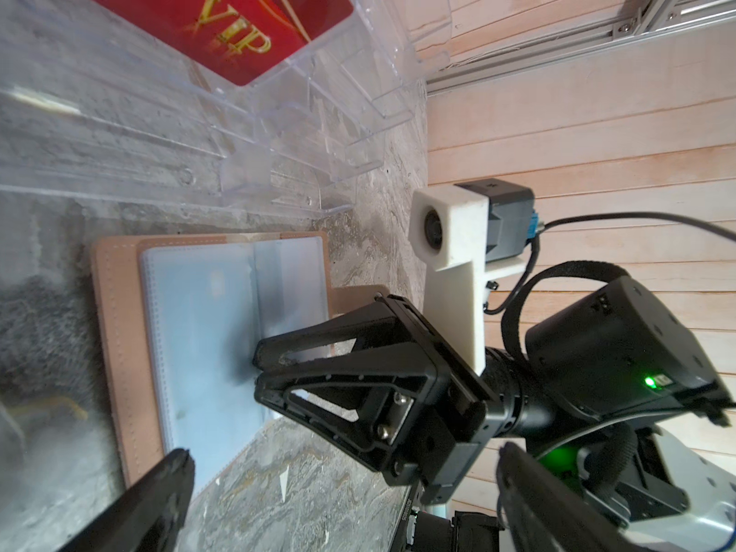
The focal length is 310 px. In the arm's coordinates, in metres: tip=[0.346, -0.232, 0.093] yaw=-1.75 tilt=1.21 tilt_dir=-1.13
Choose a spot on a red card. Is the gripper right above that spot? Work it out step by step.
Red card: pixel (239, 37)
Going straight down, the gripper lands at: (181, 424)
Error right in the picture ~ -0.020 m (measured parallel to the ground, though from here the point appears right of the landing spot)
Error up in the picture ~ 0.126 m
Picture right, in the arm's axes = (cos(yaw), sin(yaw)) = (cos(-1.75), sin(-1.75)) = (-0.178, -0.984)
Picture up, in the arm's axes = (-sin(yaw), cos(yaw)) = (0.984, -0.178)
Move = error right * picture right + error up * picture up = -0.020 * (-0.178, -0.984) + 0.126 * (0.984, -0.178) = (0.128, -0.003) m
New position = tip + move = (0.346, -0.232) + (0.128, -0.003) = (0.474, -0.235) m
Distance to move = sqrt(0.128**2 + (-0.003)**2) = 0.128 m
Lined up (within 0.02 m)? 0.128 >= 0.02, so no
